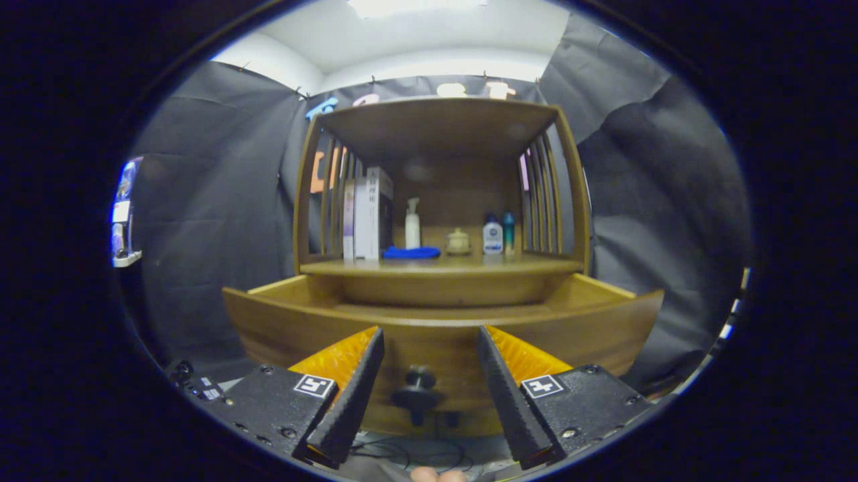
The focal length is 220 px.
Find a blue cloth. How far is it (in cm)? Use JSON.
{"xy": [411, 252], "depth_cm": 55.4}
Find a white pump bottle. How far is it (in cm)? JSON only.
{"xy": [412, 225], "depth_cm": 65.1}
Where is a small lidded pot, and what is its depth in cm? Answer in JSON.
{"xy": [458, 242], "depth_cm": 61.5}
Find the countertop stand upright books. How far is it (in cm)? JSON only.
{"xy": [366, 215], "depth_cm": 54.4}
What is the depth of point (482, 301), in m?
0.427
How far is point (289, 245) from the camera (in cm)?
105.9
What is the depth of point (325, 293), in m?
0.397
